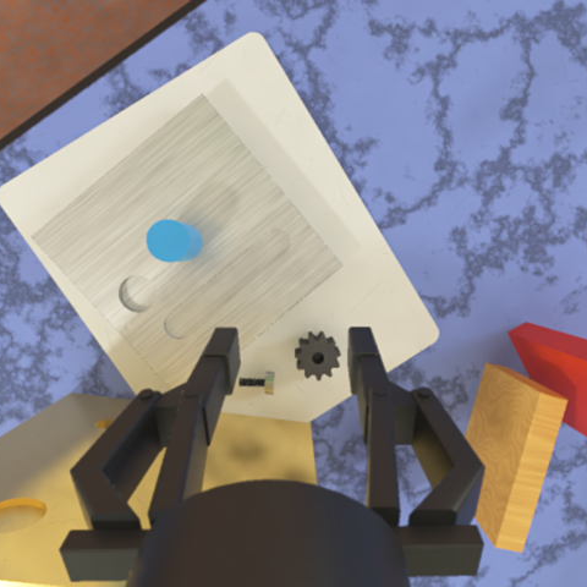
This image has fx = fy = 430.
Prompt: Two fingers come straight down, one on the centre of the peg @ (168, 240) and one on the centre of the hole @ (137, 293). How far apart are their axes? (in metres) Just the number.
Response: 0.05

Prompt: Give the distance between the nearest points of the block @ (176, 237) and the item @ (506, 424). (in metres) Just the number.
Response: 0.16

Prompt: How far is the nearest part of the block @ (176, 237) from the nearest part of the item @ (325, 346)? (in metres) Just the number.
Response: 0.03

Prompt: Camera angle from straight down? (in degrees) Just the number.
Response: 5

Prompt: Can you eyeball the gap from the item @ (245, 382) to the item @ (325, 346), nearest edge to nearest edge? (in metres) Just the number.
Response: 0.02

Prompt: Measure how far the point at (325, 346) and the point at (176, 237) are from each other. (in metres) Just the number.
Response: 0.14

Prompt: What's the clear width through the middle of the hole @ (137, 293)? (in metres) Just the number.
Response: 0.03

